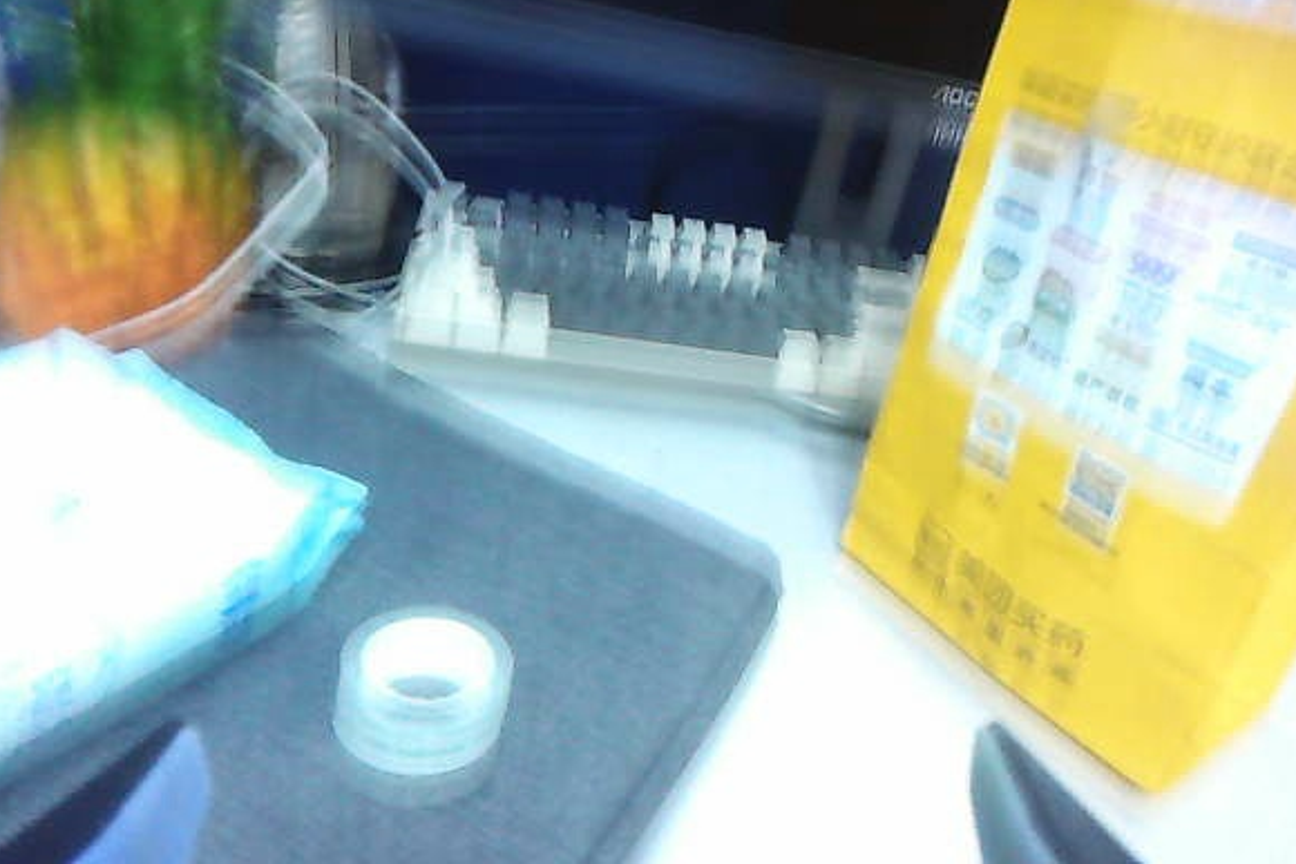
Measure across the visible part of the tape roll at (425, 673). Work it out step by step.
Physical size: about 4.5 cm
Edge pixels: (340, 683), (506, 701)
Apparent size = sqrt((506 - 340)^2 + (701 - 683)^2) = 167 px
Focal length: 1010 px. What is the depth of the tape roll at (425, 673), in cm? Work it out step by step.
Depth = focal length * physical size / apparent size = 1010 * 4.5 / 167 = 27.2 cm
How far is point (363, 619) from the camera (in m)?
0.314
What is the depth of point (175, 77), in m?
0.415
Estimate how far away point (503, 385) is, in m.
0.510
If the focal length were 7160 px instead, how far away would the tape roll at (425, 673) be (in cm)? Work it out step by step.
Depth = focal length * physical size / apparent size = 7160 * 4.5 / 167 = 192.9 cm
